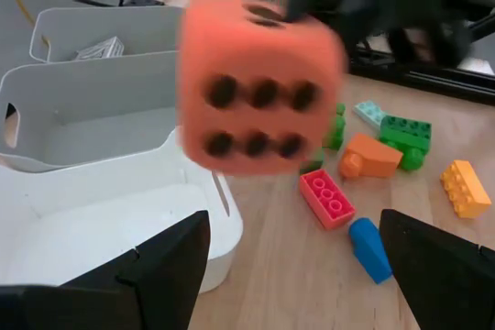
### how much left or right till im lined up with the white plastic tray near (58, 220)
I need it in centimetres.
left: 20.4

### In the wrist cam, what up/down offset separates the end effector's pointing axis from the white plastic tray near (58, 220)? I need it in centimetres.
down: 8.4

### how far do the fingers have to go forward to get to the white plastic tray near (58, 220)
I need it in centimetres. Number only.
14.4

